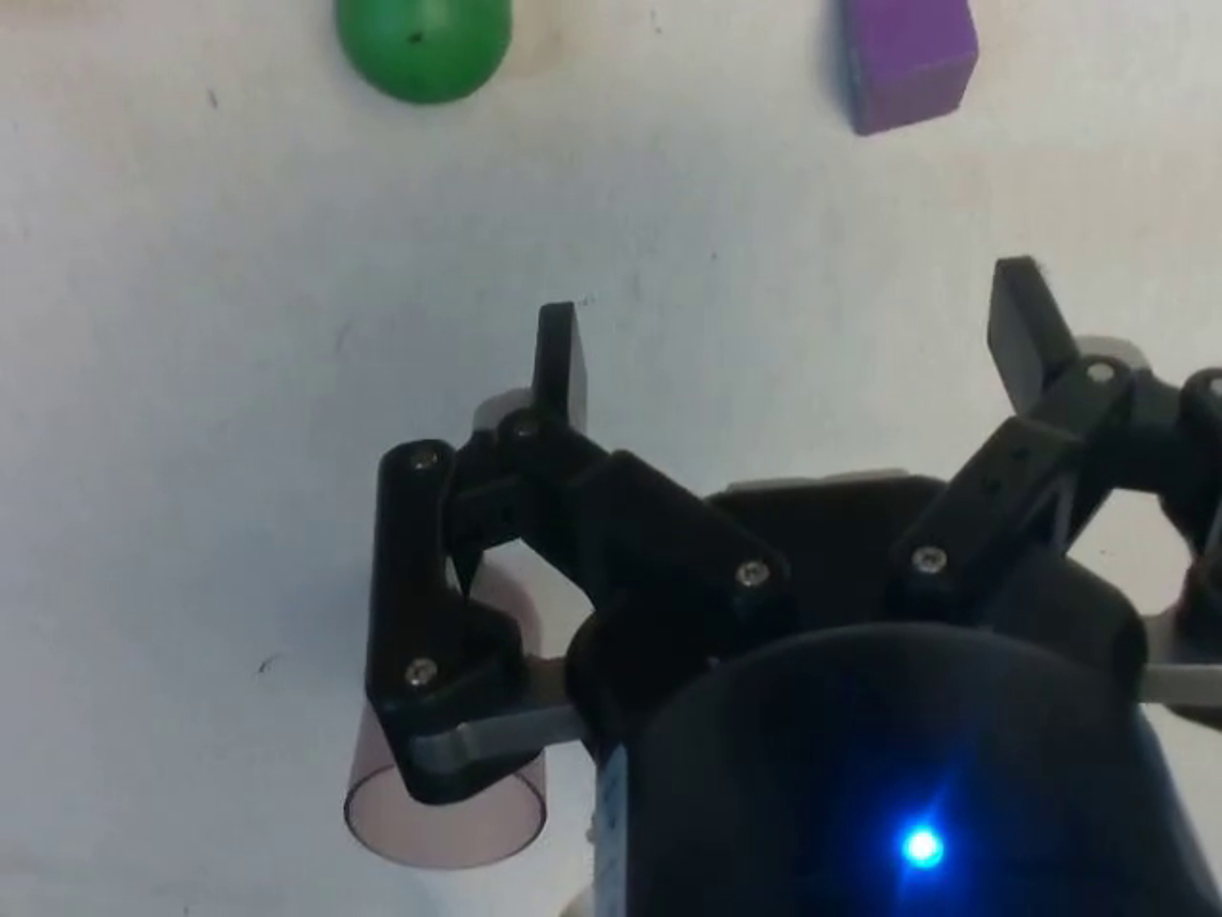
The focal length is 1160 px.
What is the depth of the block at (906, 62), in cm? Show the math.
Actual size ~ 3.3 cm
Edges: (849, 68), (977, 55)
Size in the image = sqrt((977 - 849)**2 + (68 - 55)**2) = 129 px
Depth = focal length * actual size / size in the image = 1160 * 3.3 / 129 = 29.7 cm
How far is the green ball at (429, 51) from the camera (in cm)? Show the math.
Actual size ~ 4.0 cm
Edges: (346, 51), (506, 51)
Size in the image = 506 - 346 = 160 px
Depth = focal length * actual size / size in the image = 1160 * 4.0 / 160 = 29.0 cm
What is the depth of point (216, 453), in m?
0.416
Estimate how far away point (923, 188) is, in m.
0.357
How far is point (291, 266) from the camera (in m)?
0.367
